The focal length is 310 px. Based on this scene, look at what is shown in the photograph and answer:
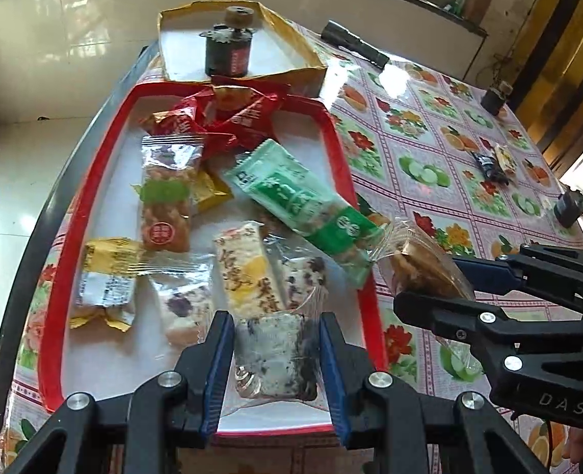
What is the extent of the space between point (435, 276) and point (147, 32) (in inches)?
56.66

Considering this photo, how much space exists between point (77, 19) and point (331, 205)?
149.7 cm

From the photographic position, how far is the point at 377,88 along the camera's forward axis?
0.50m

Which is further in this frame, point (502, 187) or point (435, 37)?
point (435, 37)

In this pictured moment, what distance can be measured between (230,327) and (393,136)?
0.39m

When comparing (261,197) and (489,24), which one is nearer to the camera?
(261,197)

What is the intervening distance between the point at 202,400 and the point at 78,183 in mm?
282

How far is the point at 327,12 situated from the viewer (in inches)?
40.69

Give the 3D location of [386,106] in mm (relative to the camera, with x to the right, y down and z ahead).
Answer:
(159, -215, 470)

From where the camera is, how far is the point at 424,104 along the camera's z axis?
0.53 m

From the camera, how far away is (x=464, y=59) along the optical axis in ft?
3.97

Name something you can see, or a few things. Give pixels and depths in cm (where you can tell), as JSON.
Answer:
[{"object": "fruit-and-flower tablecloth", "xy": [431, 139], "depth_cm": 44.7}, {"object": "clear-wrapped white-and-dark bar", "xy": [274, 362]}, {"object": "brown cake packet", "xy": [422, 271], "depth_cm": 13.4}, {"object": "red-rimmed tray", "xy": [75, 220], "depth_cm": 17.5}]

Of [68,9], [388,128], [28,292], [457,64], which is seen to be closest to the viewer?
[28,292]

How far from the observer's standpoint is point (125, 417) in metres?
0.06

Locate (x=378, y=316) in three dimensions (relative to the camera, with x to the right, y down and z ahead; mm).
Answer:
(57, 51, 194)

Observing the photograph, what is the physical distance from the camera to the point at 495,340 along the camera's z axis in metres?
0.10

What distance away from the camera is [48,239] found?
0.22 metres

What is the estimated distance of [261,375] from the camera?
0.10 m
